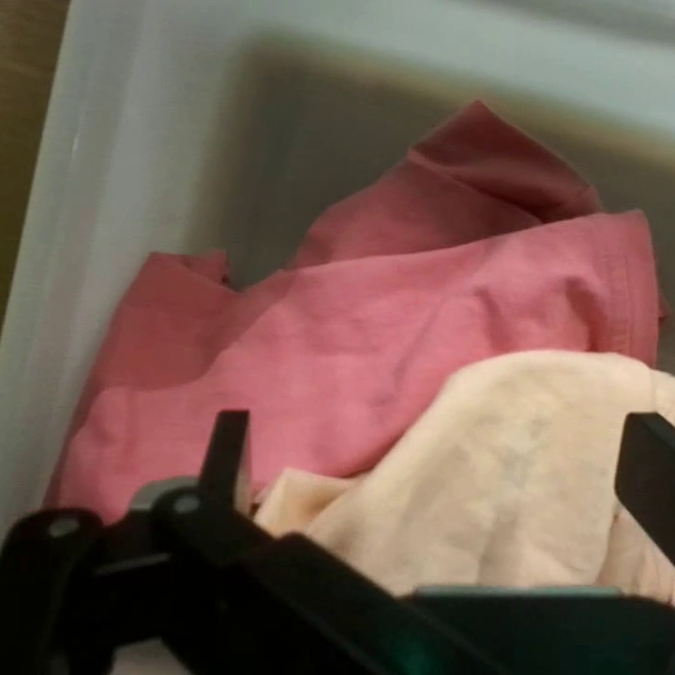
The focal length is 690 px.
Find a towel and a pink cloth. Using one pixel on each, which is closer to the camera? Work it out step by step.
Towel: pixel (486, 507), depth ≈ 20.9 cm
Pink cloth: pixel (469, 263), depth ≈ 24.2 cm
Depths: 20.9 < 24.2
Answer: towel
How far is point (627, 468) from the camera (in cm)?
15.7
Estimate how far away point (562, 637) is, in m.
0.087
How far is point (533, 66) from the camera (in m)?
0.256
